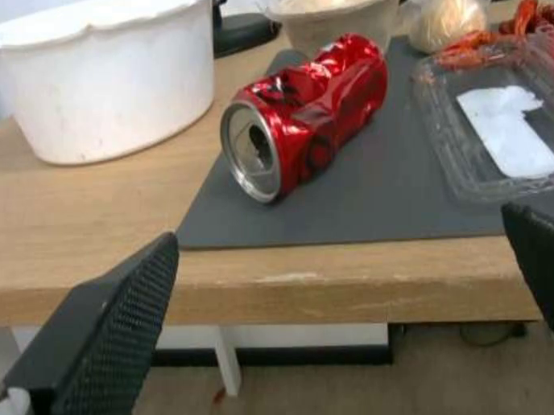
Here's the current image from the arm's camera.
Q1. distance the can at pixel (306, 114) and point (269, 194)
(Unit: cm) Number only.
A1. 4.7

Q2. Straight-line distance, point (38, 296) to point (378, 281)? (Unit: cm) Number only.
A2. 21.9

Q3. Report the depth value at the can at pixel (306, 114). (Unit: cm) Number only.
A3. 26.1

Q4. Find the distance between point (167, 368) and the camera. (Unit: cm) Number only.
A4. 125.1

